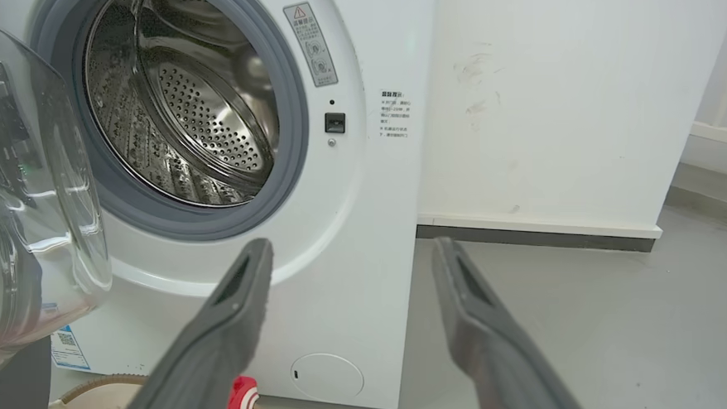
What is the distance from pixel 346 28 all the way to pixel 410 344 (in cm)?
62.0

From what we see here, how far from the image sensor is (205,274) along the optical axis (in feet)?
1.856

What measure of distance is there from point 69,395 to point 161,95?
0.603 metres

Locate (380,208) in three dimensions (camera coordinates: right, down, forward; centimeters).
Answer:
(1.8, 0.4, 47.8)

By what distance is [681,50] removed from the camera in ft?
3.017

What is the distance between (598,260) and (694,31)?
1.847 ft

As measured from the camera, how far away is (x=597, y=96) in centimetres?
97.7

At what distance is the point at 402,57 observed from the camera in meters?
0.406

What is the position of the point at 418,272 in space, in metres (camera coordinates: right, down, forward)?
(0.133, 0.169, 1.012)

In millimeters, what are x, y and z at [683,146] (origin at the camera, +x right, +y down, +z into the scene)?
(764, -140, 1002)

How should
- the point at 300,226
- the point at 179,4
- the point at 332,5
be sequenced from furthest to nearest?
1. the point at 179,4
2. the point at 300,226
3. the point at 332,5

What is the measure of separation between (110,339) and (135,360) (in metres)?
0.055

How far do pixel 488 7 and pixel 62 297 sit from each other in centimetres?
94.6

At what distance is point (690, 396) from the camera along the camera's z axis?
2.341ft

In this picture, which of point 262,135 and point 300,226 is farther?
point 262,135

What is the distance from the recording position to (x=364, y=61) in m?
0.411

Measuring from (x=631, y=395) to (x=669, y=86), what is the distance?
0.686m

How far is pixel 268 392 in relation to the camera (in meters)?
0.649

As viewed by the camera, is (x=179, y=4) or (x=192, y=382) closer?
(x=192, y=382)

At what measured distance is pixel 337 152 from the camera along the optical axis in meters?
0.473

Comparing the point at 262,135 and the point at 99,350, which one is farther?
the point at 262,135

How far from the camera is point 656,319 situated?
2.922 ft

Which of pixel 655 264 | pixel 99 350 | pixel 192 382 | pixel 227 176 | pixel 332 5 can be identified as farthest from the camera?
pixel 655 264
